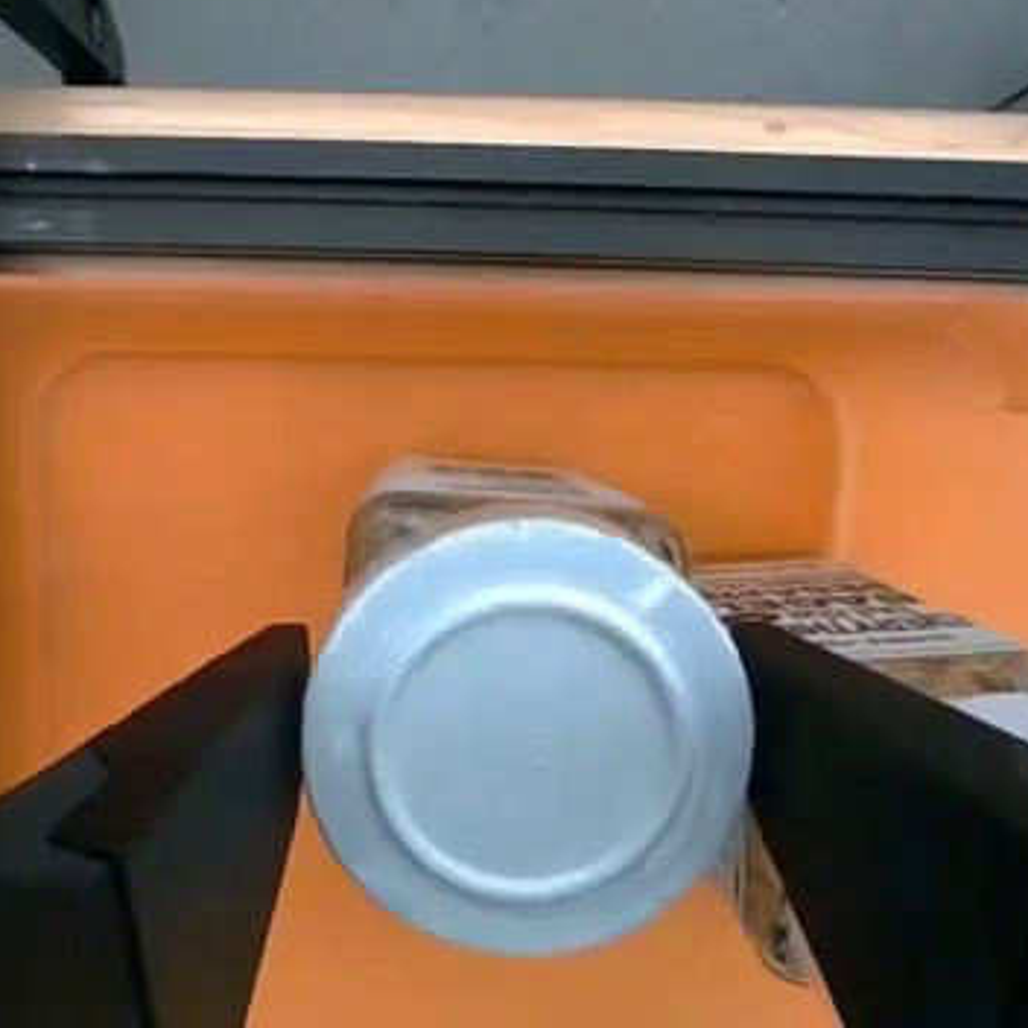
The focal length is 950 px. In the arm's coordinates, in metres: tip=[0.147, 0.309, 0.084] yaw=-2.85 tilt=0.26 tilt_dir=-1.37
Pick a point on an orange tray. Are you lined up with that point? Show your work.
Orange tray: pixel (91, 445)
Where the gripper would land: (506, 676)
Error right in the image ≈ -0.075 m
Error up in the image ≈ 0.026 m
Image right, in the arm's axes = (cos(yaw), sin(yaw)) = (cos(-2.85), sin(-2.85)) = (-0.958, -0.287)
Image up, in the arm's axes = (-sin(yaw), cos(yaw)) = (0.287, -0.958)
Move = error right × image right + error up × image up = -0.075 × (-0.958, -0.287) + 0.026 × (0.287, -0.958) = (0.079, -0.003) m
New position = tip + move = (0.147, 0.309) + (0.079, -0.003) = (0.226, 0.306) m
Length of the move = √(0.079² + (-0.003)²) = 0.079 m
Lined up (within 0.02 m)? 0.079 ≥ 0.02, so no
